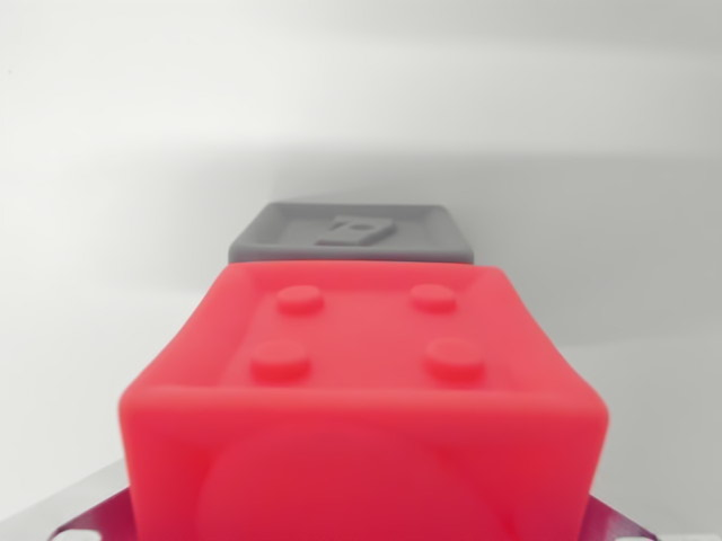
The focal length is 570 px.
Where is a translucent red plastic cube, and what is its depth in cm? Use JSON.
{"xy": [332, 400], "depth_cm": 6.7}
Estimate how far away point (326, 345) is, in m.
0.078
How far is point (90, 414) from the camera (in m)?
0.196
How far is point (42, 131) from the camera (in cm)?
16.8
